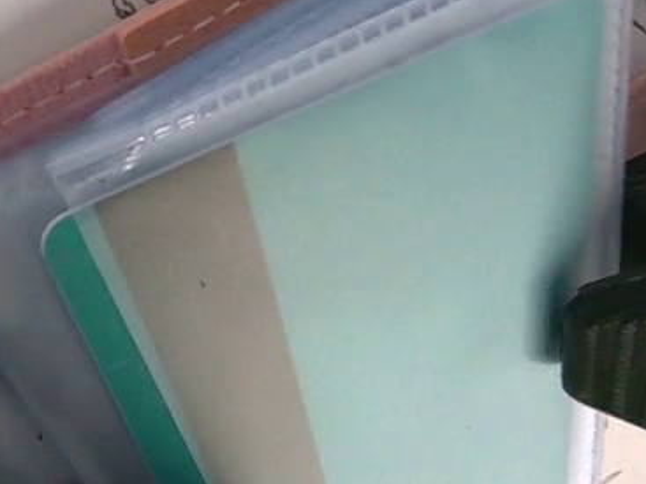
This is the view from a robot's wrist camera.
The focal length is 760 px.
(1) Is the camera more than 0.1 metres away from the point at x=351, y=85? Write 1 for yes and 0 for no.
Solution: 0
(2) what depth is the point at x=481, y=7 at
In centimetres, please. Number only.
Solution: 7.4
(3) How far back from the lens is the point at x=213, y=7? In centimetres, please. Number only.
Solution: 7.0
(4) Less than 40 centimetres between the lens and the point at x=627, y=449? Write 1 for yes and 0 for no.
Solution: 1
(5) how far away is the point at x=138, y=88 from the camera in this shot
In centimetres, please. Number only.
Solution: 6.7
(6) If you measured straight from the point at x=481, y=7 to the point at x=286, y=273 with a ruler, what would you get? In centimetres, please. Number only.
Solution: 3.0
